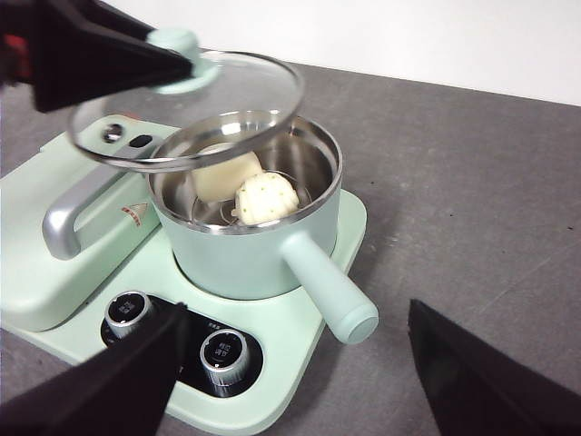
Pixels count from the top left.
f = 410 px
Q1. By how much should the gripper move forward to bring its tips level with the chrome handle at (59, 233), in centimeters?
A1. 18.7 cm or so.

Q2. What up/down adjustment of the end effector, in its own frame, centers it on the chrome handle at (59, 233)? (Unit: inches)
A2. The gripper should go 2.2 in down.

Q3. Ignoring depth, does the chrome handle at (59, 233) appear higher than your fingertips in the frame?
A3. Yes.

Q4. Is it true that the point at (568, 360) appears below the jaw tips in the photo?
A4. Yes.

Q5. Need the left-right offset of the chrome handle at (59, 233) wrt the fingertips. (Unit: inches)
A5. About 7.2 in left, I think.

